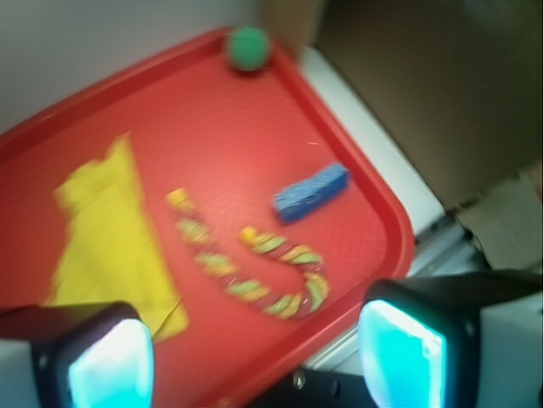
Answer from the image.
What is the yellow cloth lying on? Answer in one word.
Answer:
Tray
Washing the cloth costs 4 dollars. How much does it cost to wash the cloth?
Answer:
It costs 4 dollars.
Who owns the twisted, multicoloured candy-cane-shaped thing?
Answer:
I can't tell from the photo who owns it.
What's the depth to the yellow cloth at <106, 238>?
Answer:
23.5 centimeters
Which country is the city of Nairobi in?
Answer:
Kenya.
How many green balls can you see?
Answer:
Just one.
